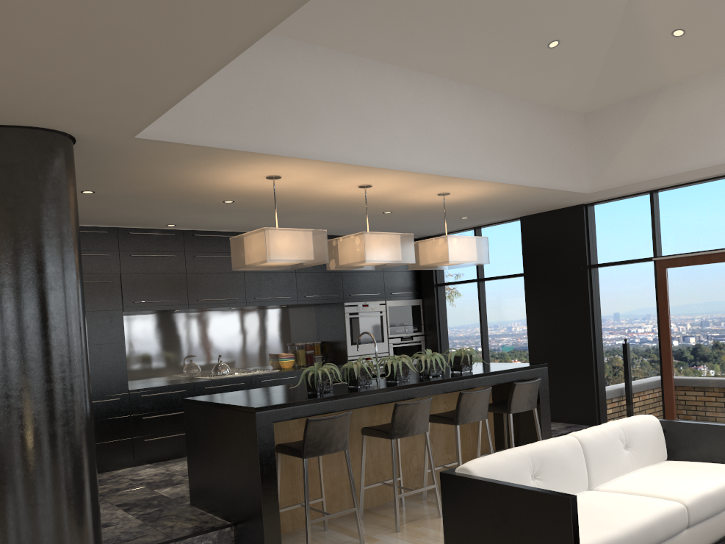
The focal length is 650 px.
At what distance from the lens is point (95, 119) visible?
352cm

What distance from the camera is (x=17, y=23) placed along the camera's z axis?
2443mm

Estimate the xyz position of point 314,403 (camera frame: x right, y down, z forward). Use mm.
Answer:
(-331, 906, 4423)

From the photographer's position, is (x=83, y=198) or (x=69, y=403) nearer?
(x=69, y=403)

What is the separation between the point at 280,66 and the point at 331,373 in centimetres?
219

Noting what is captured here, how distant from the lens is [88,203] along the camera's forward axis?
5.59 m

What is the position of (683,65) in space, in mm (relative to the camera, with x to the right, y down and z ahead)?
(2791, -1788, 5821)

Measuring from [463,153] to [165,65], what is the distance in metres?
3.23

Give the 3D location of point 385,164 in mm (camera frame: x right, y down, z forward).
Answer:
(174, -818, 5064)

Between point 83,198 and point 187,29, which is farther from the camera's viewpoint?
point 83,198

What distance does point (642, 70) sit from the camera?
599 cm

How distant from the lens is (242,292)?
25.0ft

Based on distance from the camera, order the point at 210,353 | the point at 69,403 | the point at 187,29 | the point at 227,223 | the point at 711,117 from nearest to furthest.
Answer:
the point at 187,29 → the point at 69,403 → the point at 711,117 → the point at 227,223 → the point at 210,353

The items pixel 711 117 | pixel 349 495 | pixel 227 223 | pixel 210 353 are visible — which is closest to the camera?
pixel 349 495

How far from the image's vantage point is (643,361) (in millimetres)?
6892

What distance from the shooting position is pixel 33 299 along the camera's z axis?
3475 mm

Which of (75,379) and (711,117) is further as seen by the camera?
(711,117)

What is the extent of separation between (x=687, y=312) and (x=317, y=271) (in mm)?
4273

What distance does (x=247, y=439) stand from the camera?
4225 mm

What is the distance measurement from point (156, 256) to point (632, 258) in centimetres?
512

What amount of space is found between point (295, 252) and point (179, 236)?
9.42 ft

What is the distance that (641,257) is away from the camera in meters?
6.94

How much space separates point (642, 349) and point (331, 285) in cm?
379
